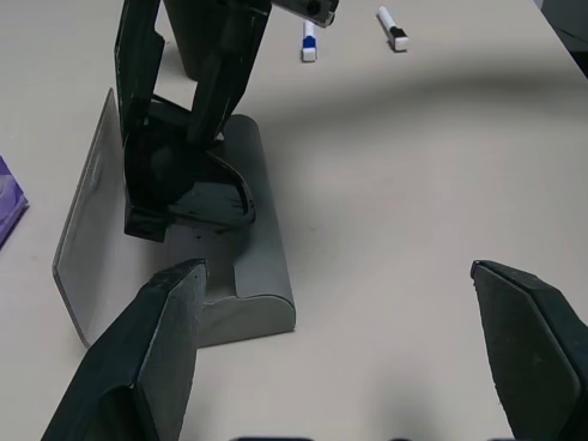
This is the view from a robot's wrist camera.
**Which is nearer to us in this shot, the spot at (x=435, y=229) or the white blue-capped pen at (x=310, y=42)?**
The spot at (x=435, y=229)

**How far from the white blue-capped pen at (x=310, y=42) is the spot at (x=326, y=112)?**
11.9 centimetres

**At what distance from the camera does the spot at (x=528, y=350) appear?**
9.1 centimetres

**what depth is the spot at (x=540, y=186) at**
25.2 centimetres

